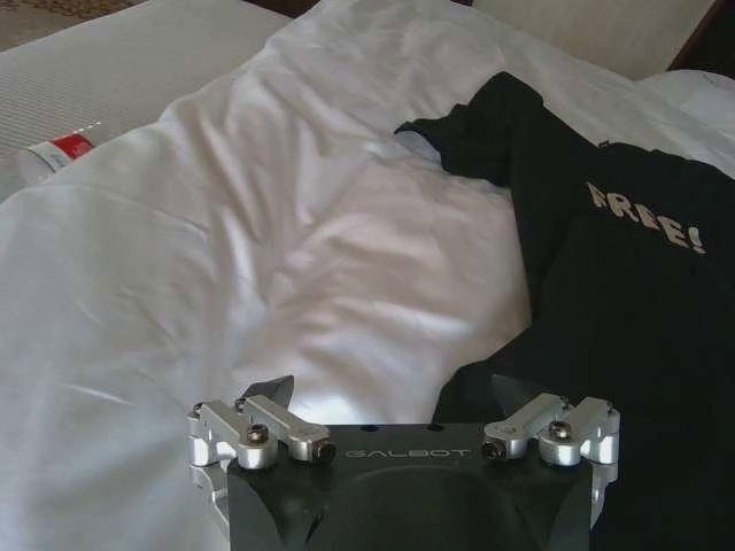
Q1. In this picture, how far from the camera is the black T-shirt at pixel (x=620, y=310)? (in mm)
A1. About 368 mm

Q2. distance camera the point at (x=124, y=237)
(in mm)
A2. About 254 mm

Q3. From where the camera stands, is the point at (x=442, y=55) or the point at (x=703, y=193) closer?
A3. The point at (x=703, y=193)

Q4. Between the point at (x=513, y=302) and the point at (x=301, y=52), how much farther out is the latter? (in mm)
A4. About 294 mm

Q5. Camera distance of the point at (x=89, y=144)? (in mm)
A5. About 513 mm

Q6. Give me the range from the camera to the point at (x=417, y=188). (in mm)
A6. About 413 mm

